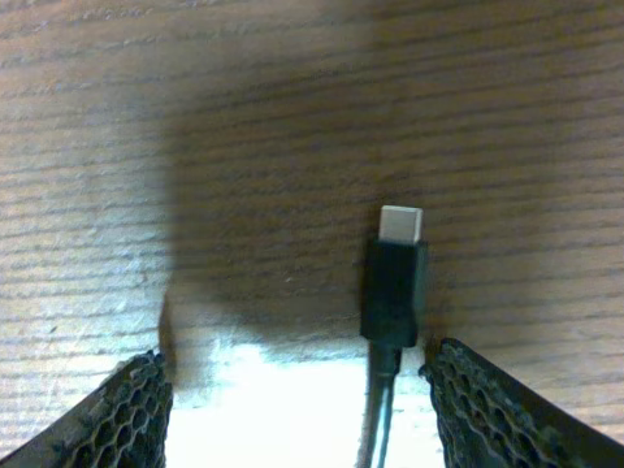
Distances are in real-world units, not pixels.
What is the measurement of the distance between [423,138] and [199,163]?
0.048 m

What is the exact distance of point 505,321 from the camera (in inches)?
3.90

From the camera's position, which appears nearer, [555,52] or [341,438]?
[555,52]

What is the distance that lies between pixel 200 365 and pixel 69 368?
0.034 meters

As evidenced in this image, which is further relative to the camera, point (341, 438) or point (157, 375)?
point (341, 438)

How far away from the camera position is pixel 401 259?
9.1 centimetres

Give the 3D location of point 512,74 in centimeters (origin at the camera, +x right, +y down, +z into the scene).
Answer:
(4.0, -3.2, 8.7)

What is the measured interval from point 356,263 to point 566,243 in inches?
1.79

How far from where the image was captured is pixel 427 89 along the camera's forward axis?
0.288 ft

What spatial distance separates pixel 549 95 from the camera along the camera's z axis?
88 mm

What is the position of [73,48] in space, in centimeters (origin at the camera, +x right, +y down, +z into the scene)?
(-5.1, -4.0, 8.6)

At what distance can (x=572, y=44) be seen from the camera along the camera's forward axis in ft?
0.281

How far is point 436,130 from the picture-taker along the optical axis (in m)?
0.090

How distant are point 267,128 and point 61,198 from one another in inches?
1.98

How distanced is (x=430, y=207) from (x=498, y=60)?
0.032 meters

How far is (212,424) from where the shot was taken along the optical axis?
0.107 meters

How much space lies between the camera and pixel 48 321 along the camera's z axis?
10.1 cm

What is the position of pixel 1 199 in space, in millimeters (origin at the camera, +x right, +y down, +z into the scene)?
(-73, -8, 94)

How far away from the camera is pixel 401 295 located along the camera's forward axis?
0.092 m

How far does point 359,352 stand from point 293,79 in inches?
2.51
